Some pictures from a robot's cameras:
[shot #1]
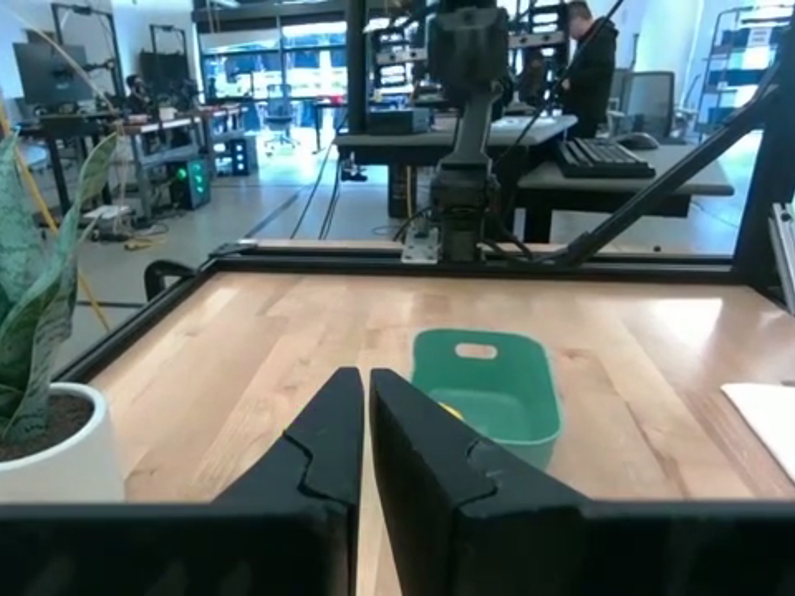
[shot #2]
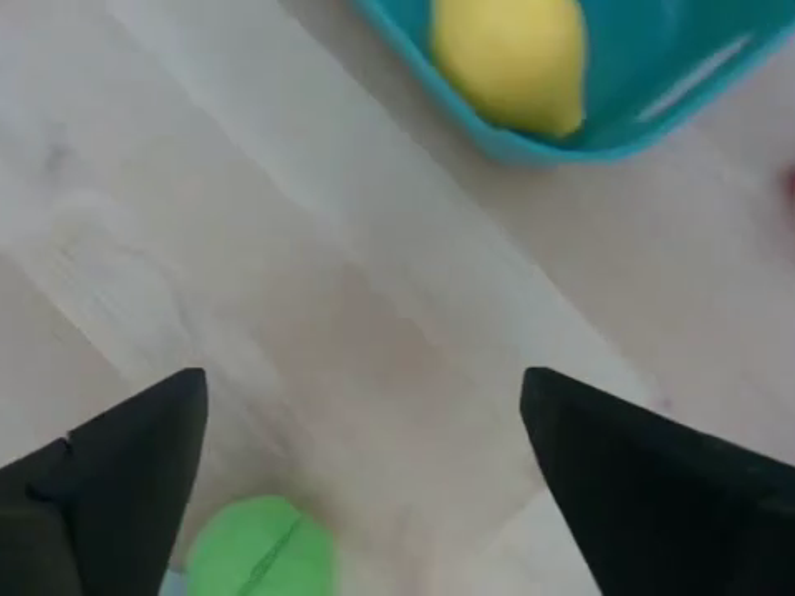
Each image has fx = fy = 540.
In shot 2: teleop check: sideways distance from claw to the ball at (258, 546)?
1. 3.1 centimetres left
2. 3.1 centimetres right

1

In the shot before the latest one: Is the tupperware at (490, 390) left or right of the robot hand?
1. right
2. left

1

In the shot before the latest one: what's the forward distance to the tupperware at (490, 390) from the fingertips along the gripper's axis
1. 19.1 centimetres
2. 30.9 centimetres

2

